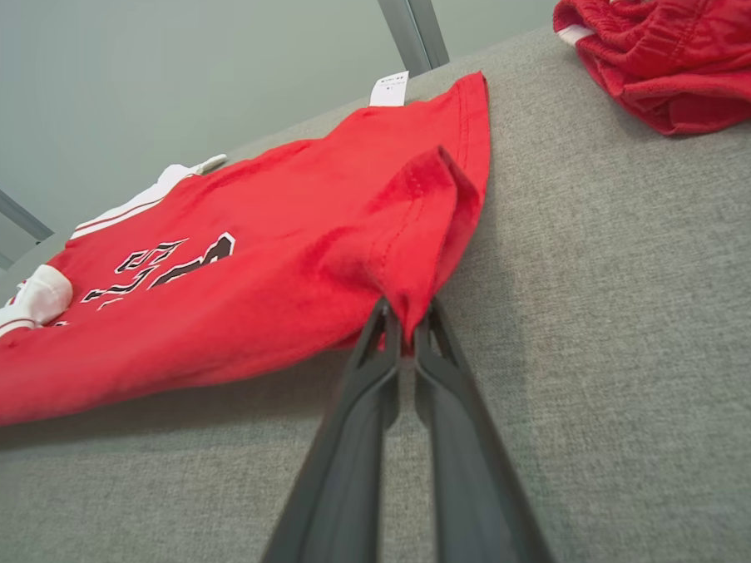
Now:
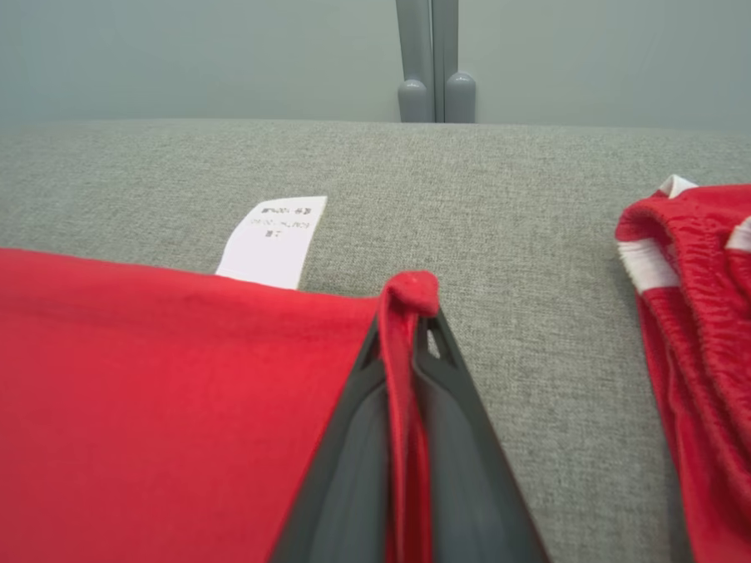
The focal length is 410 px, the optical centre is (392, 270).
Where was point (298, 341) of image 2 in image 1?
[399, 140]
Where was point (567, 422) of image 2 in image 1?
[554, 111]
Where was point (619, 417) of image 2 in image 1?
[581, 98]
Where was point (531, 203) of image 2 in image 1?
[511, 57]
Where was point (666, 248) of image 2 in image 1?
[583, 23]
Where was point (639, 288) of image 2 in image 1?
[573, 43]
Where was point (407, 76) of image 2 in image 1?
[414, 80]
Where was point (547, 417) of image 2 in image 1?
[542, 113]
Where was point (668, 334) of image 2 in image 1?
[589, 48]
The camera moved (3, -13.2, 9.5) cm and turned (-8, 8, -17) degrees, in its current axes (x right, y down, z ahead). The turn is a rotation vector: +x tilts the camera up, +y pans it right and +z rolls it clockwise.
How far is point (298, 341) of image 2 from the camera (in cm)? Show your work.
Match in image 1: (399, 140)
Lens distortion: small
Without the rotation = (399, 140) rotated by (8, -8, 17) degrees = (390, 74)
Parallax in y = 74 - 341 = -267 px
Pixels from centre = 74 - 270 = -196 px
Depth = (focal length × move down - pixels from centre × move ahead) / parallax = (410 × (-13.2) - (-196) × 9.5) / (-267) = (-5412 - (-1862)) / (-267) = -3550 / (-267) = 13.3 cm
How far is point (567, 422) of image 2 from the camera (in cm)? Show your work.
Match in image 1: (554, 111)
Lens distortion: small
Without the rotation = (554, 111) rotated by (8, -8, 17) degrees = (546, 100)
Parallax in y = 100 - 422 = -322 px
Pixels from centre = 100 - 270 = -170 px
Depth = (focal length × move down - pixels from centre × move ahead) / parallax = (410 × (-13.2) - (-170) × 9.5) / (-322) = (-5412 - (-1615)) / (-322) = -3797 / (-322) = 11.8 cm
